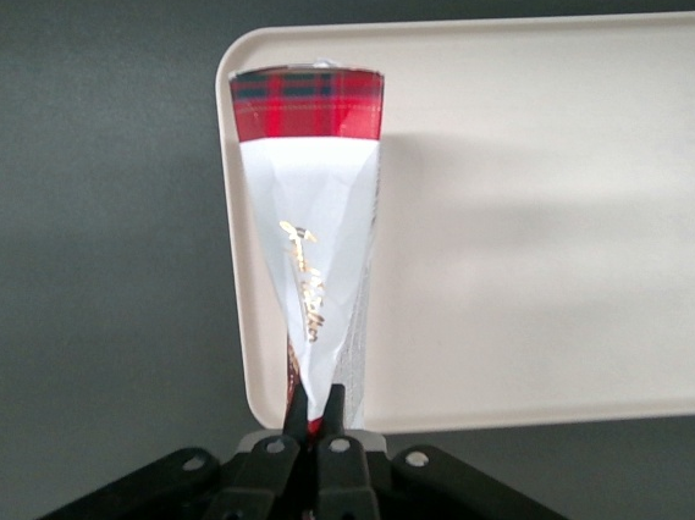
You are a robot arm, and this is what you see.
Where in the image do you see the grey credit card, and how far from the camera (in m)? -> This image doesn't seem to have a grey credit card in it.
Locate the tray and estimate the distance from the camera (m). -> x=544, y=225, 0.31 m
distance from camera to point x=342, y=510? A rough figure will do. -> About 0.09 m
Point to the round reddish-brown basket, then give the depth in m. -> I don't see any round reddish-brown basket in this image.
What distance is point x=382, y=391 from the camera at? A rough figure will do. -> About 0.33 m
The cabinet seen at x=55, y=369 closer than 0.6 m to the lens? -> I'd need a view that shows the cabinet, and this one doesn't.
